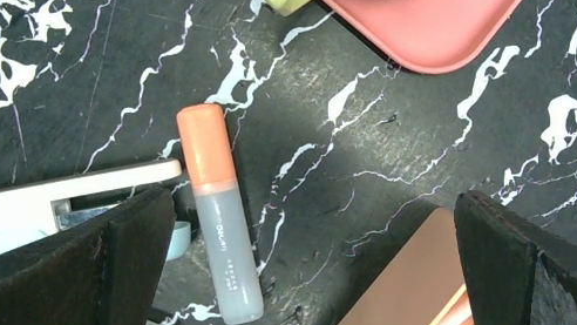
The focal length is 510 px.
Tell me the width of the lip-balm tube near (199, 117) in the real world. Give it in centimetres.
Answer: From the image, the width of the lip-balm tube near (199, 117) is estimated at 2.2 cm.
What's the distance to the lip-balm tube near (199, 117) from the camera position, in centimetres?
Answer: Seen from the camera, the lip-balm tube near (199, 117) lies at a depth of 25.9 cm.
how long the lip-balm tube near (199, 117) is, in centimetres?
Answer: Lengthwise, the lip-balm tube near (199, 117) comes in at around 11.6 cm.
